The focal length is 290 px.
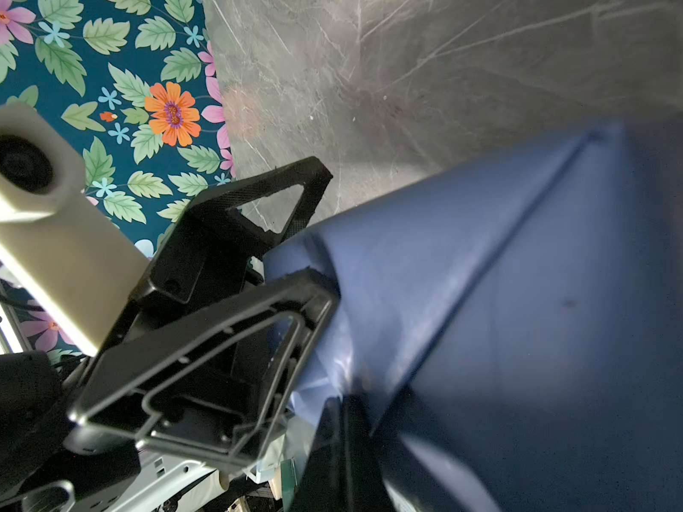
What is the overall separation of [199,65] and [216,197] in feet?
1.794

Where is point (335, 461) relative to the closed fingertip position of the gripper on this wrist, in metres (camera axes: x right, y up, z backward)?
(0.000, 0.000, 0.024)

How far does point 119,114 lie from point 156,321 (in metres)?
0.544

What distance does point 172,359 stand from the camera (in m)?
0.085

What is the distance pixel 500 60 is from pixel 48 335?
743 millimetres

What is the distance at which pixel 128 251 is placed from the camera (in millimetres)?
135

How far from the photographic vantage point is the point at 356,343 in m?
0.090

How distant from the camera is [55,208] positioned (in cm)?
10.8

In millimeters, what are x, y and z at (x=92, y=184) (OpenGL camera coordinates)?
(-437, 118, -496)

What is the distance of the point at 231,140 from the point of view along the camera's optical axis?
0.514 metres

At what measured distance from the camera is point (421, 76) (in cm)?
18.7

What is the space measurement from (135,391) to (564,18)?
21.5 cm

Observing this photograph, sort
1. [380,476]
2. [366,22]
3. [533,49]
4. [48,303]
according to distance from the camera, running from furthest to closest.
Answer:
1. [366,22]
2. [533,49]
3. [48,303]
4. [380,476]

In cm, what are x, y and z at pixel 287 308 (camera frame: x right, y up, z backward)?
(-1.7, -1.5, -9.0)

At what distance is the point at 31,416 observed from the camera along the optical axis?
0.439 feet

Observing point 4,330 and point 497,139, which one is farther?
point 4,330

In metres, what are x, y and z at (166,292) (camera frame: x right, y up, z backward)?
(-0.077, -0.015, -0.126)

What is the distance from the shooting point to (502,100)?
0.153 metres

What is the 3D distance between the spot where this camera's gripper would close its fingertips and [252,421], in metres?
0.035

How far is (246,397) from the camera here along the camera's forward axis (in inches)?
4.43

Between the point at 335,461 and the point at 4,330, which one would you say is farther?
the point at 4,330

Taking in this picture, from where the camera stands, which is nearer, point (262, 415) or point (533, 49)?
point (262, 415)

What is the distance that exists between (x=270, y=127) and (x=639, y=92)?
1.169 ft

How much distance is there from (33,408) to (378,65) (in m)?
0.275

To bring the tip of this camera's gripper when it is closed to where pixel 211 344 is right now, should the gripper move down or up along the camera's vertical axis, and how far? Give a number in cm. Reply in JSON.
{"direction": "up", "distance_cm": 2.2}

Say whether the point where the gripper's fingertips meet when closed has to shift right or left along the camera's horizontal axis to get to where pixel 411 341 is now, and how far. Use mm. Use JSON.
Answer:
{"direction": "right", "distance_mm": 20}

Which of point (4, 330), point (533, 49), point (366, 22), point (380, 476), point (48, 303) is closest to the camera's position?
point (380, 476)
